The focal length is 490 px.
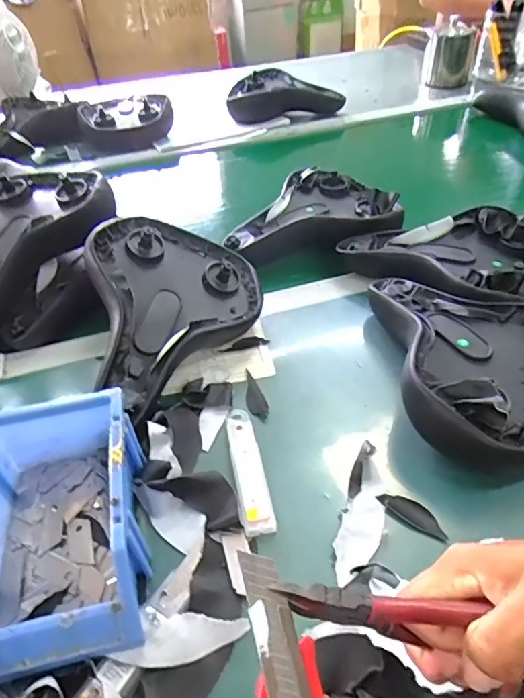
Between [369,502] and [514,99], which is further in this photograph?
[514,99]

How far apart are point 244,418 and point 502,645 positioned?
11.54 inches

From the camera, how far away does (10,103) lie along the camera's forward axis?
1082 millimetres

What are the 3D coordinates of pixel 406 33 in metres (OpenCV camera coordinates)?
(0.446, -0.977, 1.516)

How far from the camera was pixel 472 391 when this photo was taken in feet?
1.28

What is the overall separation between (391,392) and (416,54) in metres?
1.38

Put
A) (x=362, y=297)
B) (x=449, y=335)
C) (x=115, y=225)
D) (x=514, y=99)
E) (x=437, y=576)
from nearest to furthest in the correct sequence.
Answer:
(x=437, y=576)
(x=449, y=335)
(x=115, y=225)
(x=362, y=297)
(x=514, y=99)

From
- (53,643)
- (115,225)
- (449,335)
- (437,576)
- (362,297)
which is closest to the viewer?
(437,576)

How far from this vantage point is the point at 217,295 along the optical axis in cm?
53.6

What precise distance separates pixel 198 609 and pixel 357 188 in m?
0.62

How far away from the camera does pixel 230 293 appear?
0.54m

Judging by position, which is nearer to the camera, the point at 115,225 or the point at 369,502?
the point at 369,502

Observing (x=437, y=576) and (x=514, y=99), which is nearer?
(x=437, y=576)

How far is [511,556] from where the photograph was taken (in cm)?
22.9

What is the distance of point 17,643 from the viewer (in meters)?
0.30

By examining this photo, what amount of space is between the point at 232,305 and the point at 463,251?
0.28m

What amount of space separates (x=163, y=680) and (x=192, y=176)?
1128mm

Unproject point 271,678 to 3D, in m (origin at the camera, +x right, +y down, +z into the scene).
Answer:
(0.004, 0.149, 0.222)

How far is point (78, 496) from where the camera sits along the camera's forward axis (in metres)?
0.41

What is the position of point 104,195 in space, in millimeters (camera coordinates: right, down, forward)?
(-191, -186, 593)

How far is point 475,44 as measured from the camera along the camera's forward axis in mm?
1142

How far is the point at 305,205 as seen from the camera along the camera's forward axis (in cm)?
70.4

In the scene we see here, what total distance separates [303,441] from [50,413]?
0.722ft
